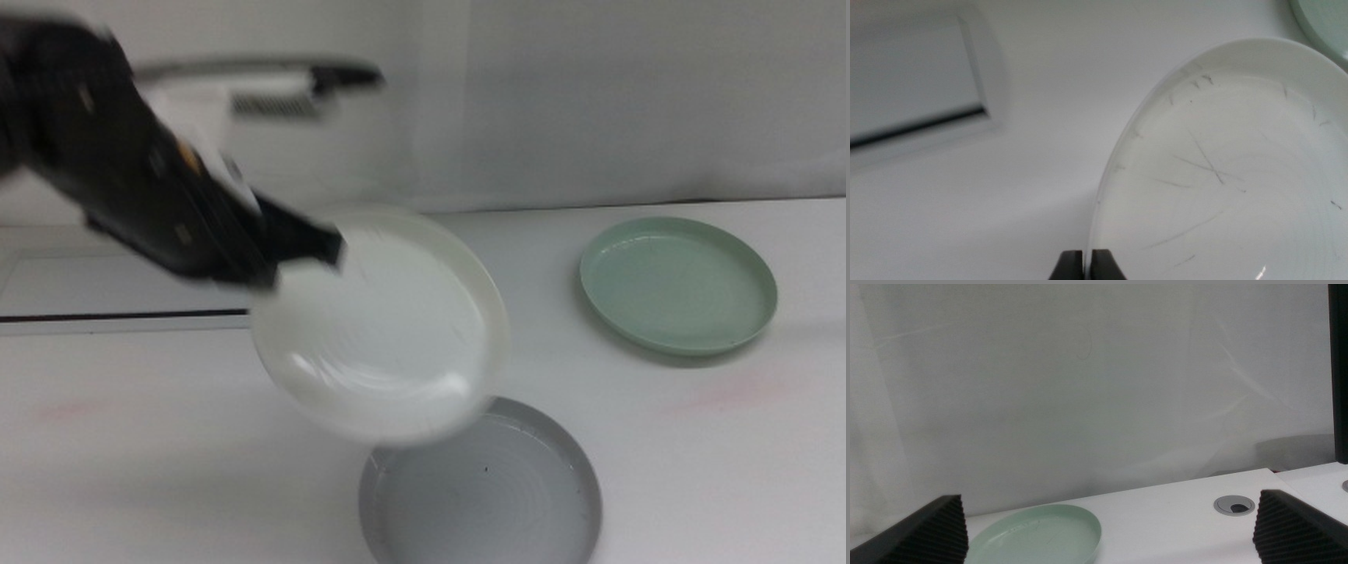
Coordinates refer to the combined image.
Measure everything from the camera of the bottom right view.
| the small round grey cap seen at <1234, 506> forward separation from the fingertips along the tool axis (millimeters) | 340 |
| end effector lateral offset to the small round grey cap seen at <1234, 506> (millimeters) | 190 to the right |
